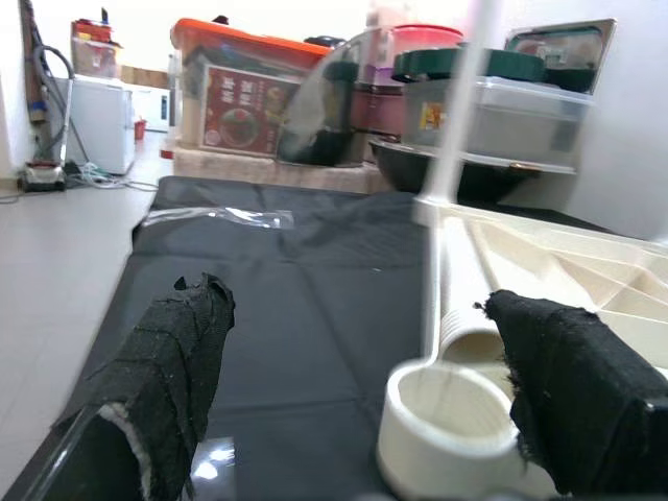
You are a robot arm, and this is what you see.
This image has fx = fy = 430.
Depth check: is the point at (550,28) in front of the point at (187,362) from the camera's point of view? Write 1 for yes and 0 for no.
0
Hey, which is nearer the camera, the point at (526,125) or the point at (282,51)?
the point at (526,125)
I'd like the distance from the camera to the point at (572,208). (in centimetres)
87.4 cm
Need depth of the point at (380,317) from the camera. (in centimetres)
33.1 cm
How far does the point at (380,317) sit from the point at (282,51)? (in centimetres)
83.4 cm
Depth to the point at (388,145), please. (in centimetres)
86.1 cm
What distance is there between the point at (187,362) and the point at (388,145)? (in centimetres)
83.1 cm
